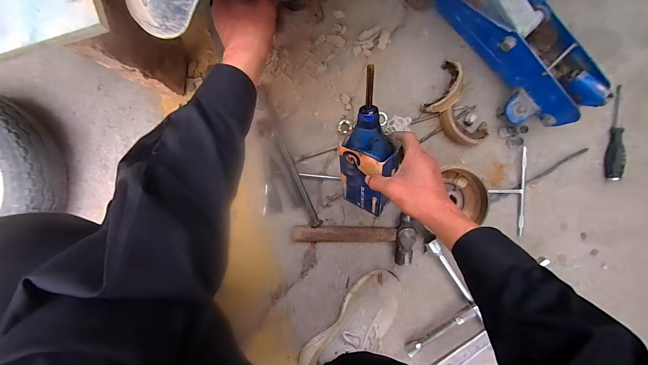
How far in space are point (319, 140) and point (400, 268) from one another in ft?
1.046

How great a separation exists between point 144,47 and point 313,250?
1.501 ft

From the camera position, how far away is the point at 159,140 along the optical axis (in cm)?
27.3

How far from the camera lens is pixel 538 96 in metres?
0.536

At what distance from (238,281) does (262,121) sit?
1.087ft

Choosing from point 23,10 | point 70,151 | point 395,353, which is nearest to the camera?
point 23,10

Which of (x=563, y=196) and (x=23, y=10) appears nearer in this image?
(x=23, y=10)

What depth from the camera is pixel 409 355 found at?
0.579 meters

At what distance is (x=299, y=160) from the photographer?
56.6cm

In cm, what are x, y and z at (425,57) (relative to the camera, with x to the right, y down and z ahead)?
(21.4, -26.3, 58.3)

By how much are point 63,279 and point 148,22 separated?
25.5cm

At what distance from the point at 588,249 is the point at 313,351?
637 mm

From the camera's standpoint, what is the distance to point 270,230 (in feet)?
1.871

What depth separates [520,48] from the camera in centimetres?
49.0

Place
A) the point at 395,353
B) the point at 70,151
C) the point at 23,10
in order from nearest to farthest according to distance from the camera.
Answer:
the point at 23,10 < the point at 70,151 < the point at 395,353

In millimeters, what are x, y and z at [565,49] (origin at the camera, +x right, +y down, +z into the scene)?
(438, -241, 503)

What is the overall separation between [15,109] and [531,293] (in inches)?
32.03

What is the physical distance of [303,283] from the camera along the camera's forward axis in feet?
1.921

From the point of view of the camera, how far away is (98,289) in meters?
0.173

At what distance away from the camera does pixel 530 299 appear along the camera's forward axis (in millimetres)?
253

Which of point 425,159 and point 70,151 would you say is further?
point 70,151

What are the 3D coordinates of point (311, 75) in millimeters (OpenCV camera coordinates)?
(-25, -221, 572)

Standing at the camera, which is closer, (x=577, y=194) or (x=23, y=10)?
(x=23, y=10)
